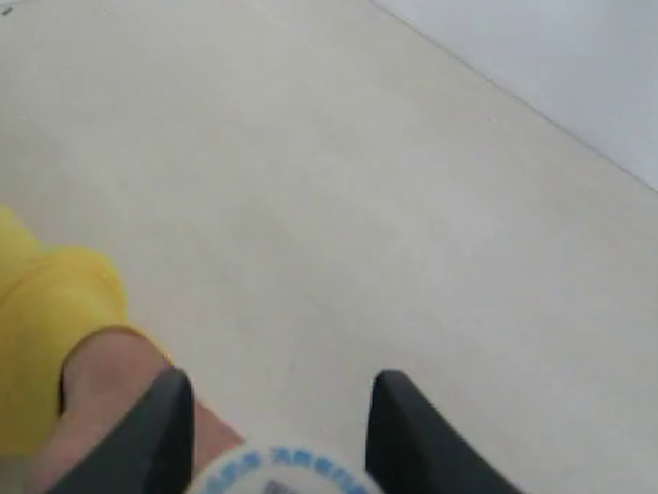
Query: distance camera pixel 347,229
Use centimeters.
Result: 52.3 cm
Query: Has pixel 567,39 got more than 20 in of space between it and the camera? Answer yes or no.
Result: Yes
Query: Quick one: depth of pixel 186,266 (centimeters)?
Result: 47.8 cm
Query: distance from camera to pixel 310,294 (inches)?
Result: 18.6 in
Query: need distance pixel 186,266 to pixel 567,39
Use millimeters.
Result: 390 mm
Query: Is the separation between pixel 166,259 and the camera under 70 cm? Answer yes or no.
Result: Yes
